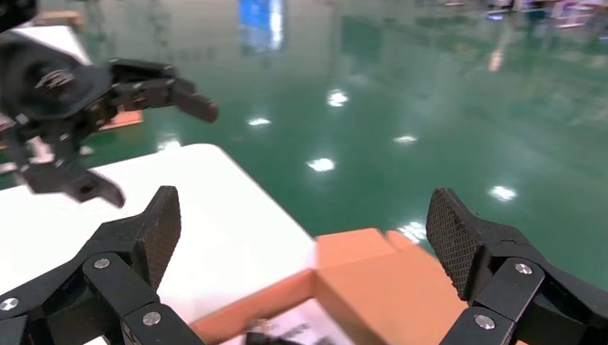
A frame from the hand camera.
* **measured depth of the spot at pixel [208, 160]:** 0.84m
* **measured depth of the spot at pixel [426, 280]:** 0.55m
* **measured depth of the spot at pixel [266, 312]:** 0.49m
